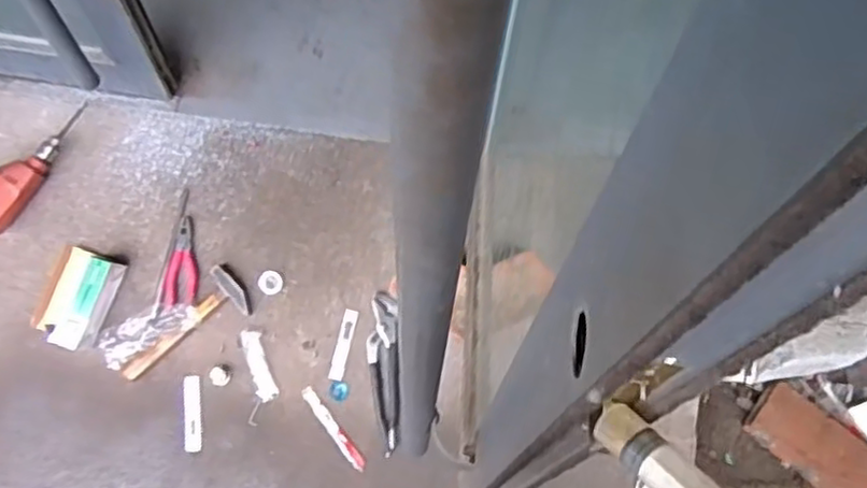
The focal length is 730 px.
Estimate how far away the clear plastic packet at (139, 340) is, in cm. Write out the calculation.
Opposite edges: (104, 361), (194, 307)
Physical size ≈ 17.3 cm
Size in the image = √((194 - 104)² + (361 - 307)²) = 105 px
Depth = focal length × physical size / size in the image = 730 × 17.3 / 105 = 120.3 cm
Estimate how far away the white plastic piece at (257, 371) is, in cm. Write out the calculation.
Opposite edges: (247, 330), (269, 401)
Physical size ≈ 12.4 cm
Size in the image = √((269 - 247)² + (401 - 330)²) = 74 px
Depth = focal length × physical size / size in the image = 730 × 12.4 / 74 = 122.3 cm
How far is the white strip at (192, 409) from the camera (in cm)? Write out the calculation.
Opposite edges: (191, 375), (193, 452)
Physical size ≈ 12.8 cm
Size in the image = √((193 - 191)² + (452 - 375)²) = 77 px
Depth = focal length × physical size / size in the image = 730 × 12.8 / 77 = 121.4 cm
